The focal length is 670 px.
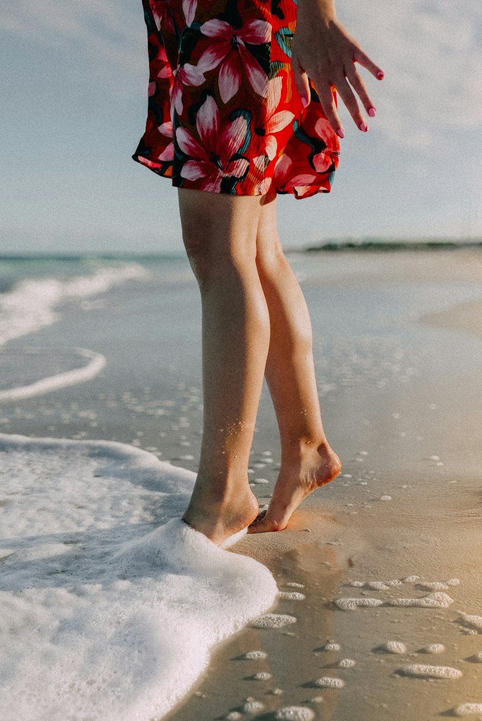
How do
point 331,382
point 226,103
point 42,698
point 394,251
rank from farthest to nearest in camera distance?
point 394,251, point 331,382, point 226,103, point 42,698

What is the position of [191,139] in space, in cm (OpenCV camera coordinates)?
(-10, -43, 129)

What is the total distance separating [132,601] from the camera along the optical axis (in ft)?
3.70

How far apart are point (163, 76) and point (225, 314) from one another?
69 cm

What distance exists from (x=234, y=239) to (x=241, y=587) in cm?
66

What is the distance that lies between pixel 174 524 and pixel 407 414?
4.62 feet

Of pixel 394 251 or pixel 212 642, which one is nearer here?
pixel 212 642

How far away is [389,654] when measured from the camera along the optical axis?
0.97 metres

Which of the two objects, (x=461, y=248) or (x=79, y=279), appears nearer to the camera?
(x=79, y=279)

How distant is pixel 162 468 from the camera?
1.90 m

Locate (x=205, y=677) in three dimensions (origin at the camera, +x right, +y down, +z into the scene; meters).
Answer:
(-0.05, 0.44, 0.93)

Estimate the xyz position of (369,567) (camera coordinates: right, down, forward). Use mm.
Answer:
(243, 392, 1273)

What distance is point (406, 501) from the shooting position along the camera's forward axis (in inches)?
64.7

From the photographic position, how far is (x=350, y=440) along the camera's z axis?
220 centimetres

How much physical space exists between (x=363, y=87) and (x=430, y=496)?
100cm

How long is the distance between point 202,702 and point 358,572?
1.54ft

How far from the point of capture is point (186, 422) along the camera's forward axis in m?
2.45

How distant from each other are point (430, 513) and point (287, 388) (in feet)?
1.45

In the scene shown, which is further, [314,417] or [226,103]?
[314,417]

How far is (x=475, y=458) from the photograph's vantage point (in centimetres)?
197

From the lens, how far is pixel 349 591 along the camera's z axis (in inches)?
46.3

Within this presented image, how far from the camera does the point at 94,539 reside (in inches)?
56.5

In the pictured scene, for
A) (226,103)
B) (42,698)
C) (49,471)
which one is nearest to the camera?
(42,698)
